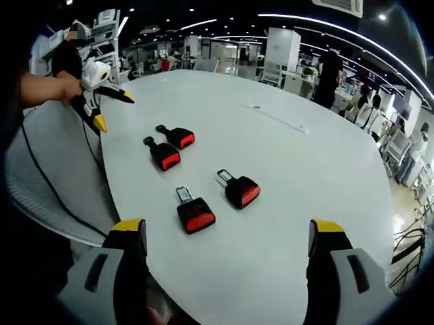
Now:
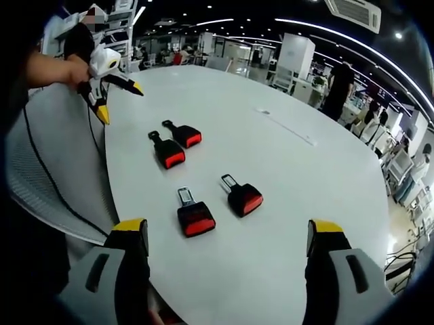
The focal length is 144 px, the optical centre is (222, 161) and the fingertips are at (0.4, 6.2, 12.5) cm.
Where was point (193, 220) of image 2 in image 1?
[193, 216]
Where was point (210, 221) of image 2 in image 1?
[209, 215]
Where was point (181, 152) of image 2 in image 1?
[176, 153]
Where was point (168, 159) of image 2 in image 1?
[164, 161]
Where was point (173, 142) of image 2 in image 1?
[167, 145]
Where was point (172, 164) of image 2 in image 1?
[169, 166]
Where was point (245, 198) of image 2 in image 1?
[242, 189]
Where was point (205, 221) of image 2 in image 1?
[205, 215]
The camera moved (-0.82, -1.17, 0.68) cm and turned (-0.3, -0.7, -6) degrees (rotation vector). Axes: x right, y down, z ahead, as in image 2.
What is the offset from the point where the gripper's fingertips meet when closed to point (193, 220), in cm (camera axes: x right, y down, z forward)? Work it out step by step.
Match in image 1: (193, 216)
Lens distortion: small
Without the rotation = (193, 216) rotated by (0.3, 0.7, 6) degrees = (189, 212)
Shift in y = 212 − 220 = -8 px, too small to triangulate
Depth ≈ 20.6 cm
Right of the camera ≈ -4.4 cm
Down from the camera ≈ 9.2 cm
Offset = (right, down, depth) − fingertips = (-4.4, 9.2, 20.6) − (0.4, 6.2, 12.5) = (-4.8, 3.0, 8.1) cm
Would closing now pinch that exact spot? no
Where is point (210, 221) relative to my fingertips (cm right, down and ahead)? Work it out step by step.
Match in image 1: (209, 215)
Lens distortion: small
Without the rotation = (209, 215) rotated by (0.3, 0.7, 6) degrees = (205, 213)
Shift in y = 213 − 221 = -8 px, too small to triangulate
Depth ≈ 21.1 cm
Right of the camera ≈ -1.8 cm
Down from the camera ≈ 9.4 cm
Offset = (right, down, depth) − fingertips = (-1.8, 9.4, 21.1) − (0.4, 6.2, 12.5) = (-2.2, 3.2, 8.6) cm
Would closing now pinch that exact spot? no
